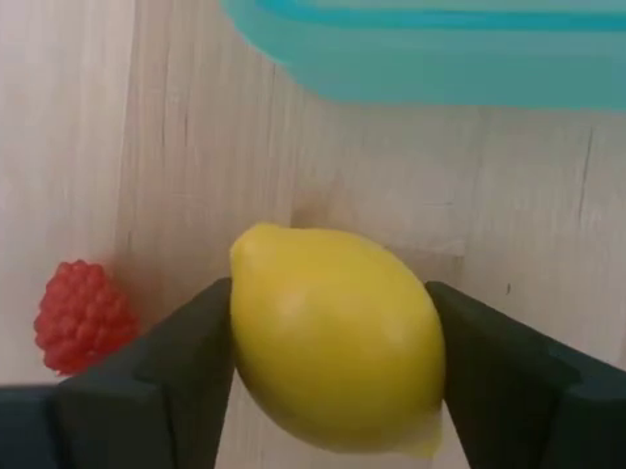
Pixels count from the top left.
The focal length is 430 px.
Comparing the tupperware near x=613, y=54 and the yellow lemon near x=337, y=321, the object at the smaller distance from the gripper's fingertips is the yellow lemon.
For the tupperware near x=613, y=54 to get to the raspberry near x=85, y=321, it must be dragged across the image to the left.
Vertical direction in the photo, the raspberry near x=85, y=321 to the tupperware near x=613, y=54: up.
